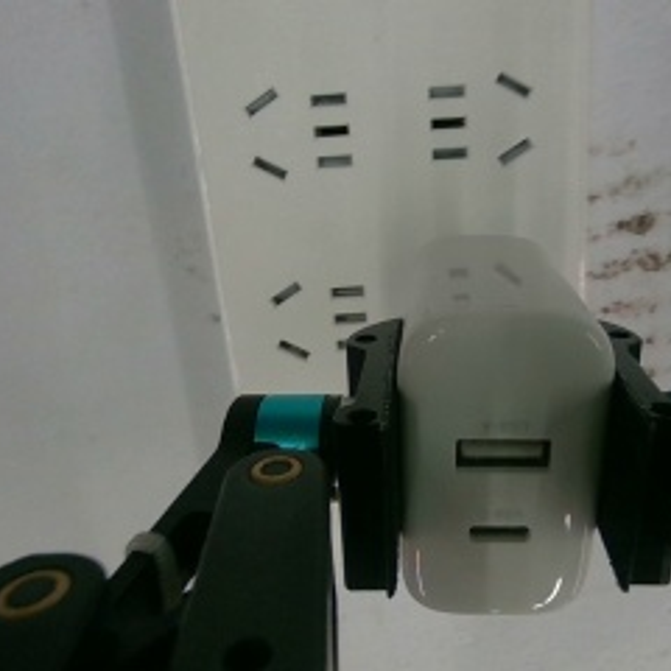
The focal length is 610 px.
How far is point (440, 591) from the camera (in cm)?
9.1
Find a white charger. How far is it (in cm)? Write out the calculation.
Position in the image: (504, 367)
Opposite edges: (403, 423), (605, 423)
Span in pixels = 605 - 403 = 202 px
Physical span ≈ 2.8 cm
Distance from the camera = focal length × physical span / span in pixels = 610 × 2.8 / 202 = 8.5 cm
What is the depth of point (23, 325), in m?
0.170
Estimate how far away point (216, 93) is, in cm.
12.6
